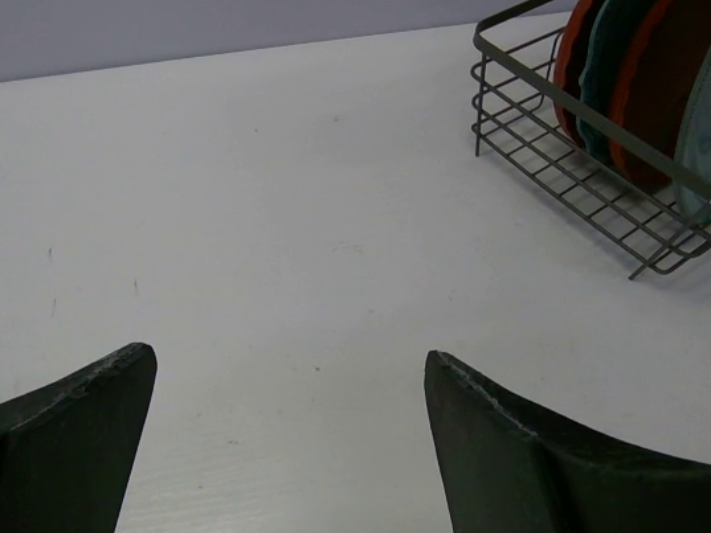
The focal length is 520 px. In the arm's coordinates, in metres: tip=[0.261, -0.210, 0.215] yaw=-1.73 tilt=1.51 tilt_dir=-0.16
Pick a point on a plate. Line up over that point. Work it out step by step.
Plate: at (673, 39)
Going straight down, the gripper lands at: (289, 524)
Error right in the picture ≈ 0.275 m
Error up in the picture ≈ 0.311 m
Picture right, in the arm's axes = (cos(yaw), sin(yaw)) = (cos(-1.73), sin(-1.73)) = (-0.159, -0.987)
Picture up, in the arm's axes = (-sin(yaw), cos(yaw)) = (0.987, -0.159)
Move = error right × picture right + error up × picture up = 0.275 × (-0.159, -0.987) + 0.311 × (0.987, -0.159) = (0.263, -0.321) m
Target = tip + move = (0.261, -0.210) + (0.263, -0.321) = (0.524, -0.531) m
Distance to move = √(0.263² + (-0.321)²) = 0.415 m
Already lined up (within 0.02 m)? 0.415 ≥ 0.02, so no
